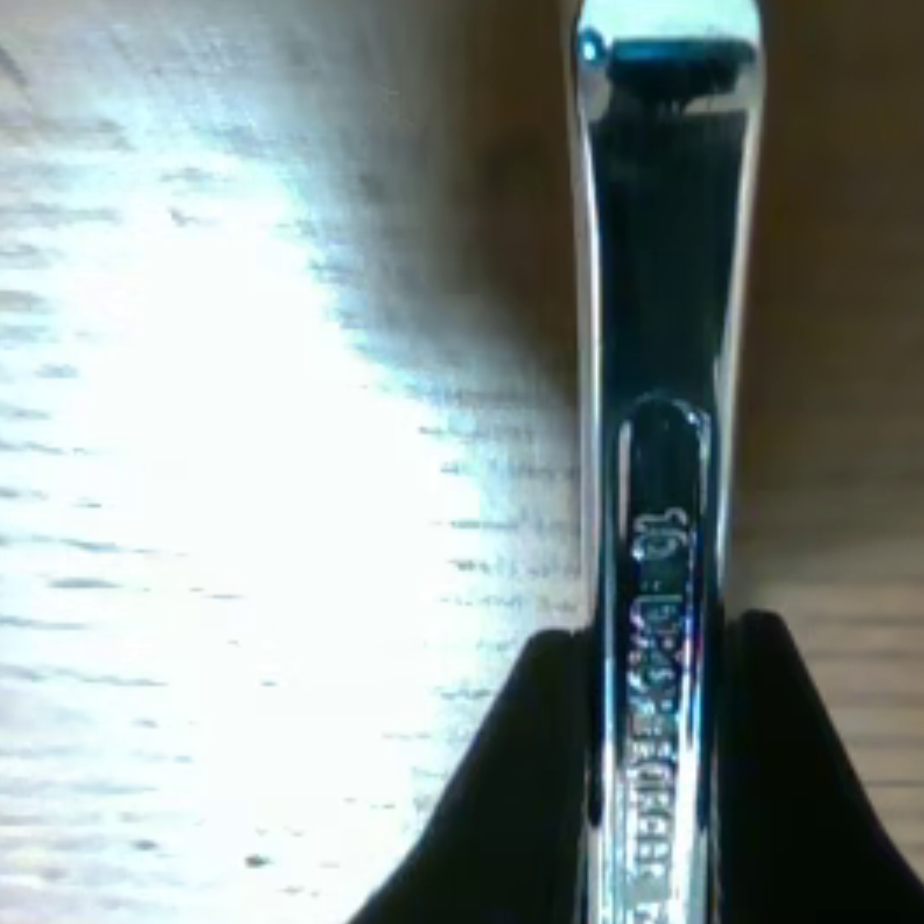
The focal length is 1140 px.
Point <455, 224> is 0.0 inches above the table.
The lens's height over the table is 3.4 inches.
